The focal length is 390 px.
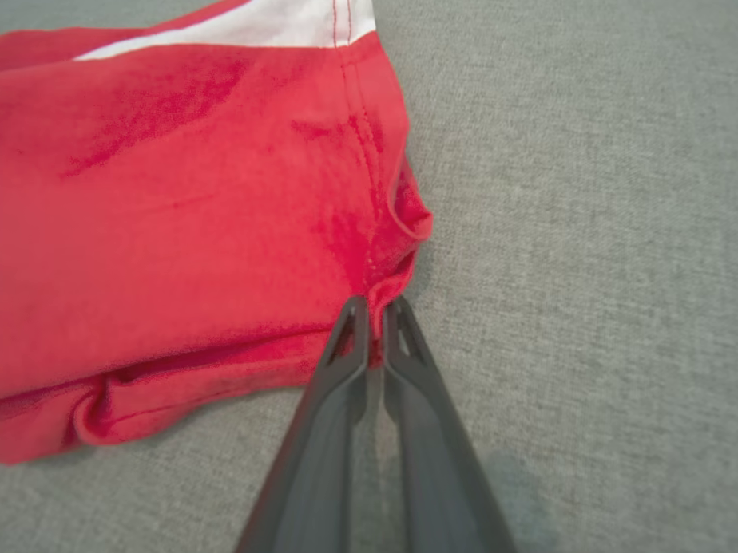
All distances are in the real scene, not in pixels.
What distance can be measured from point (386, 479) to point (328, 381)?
0.111ft

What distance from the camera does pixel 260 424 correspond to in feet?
0.32

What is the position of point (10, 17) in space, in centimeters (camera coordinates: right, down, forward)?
(-22.1, -16.1, 22.5)

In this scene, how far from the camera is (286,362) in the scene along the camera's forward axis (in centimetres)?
10.0

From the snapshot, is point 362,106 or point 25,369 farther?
point 362,106

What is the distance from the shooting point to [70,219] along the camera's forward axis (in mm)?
125

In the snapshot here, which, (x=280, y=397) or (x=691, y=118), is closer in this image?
(x=280, y=397)

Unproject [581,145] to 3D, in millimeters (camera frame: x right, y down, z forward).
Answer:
(69, -43, 128)

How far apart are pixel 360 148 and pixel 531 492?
105 mm

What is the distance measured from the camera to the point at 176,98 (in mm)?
142

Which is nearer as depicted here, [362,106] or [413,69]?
[362,106]

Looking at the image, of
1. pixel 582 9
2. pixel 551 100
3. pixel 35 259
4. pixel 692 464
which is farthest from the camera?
pixel 582 9

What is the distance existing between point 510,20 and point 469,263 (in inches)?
5.06

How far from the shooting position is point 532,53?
15.5cm

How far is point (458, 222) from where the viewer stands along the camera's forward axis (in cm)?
11.8

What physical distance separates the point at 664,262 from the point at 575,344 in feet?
0.12

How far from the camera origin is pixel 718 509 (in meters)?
0.08

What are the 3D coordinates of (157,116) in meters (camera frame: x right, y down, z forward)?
(-0.077, -0.059, 0.141)

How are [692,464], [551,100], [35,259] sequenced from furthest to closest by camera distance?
[551,100] > [35,259] > [692,464]

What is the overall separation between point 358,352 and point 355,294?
21 mm

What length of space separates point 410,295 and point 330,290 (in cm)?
2.2

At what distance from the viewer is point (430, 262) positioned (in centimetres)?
11.3

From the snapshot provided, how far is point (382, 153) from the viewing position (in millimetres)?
123
